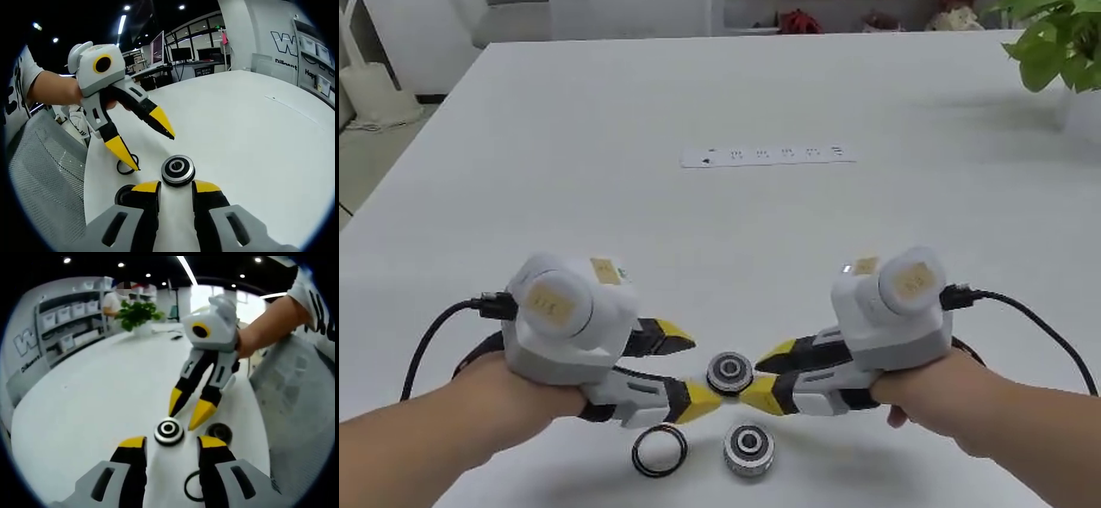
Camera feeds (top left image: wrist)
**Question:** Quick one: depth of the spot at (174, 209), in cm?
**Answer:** It's roughly 10.1 centimetres from the lens.

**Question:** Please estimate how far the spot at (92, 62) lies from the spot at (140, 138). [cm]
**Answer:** Straight line: 17.2 centimetres.

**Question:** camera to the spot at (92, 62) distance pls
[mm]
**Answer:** It's about 90 millimetres away.

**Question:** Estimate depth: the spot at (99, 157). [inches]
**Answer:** 7.9 inches or so.

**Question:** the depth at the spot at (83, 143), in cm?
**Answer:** The spot at (83, 143) sits about 72.6 centimetres away.

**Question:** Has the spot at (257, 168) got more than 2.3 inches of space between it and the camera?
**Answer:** yes

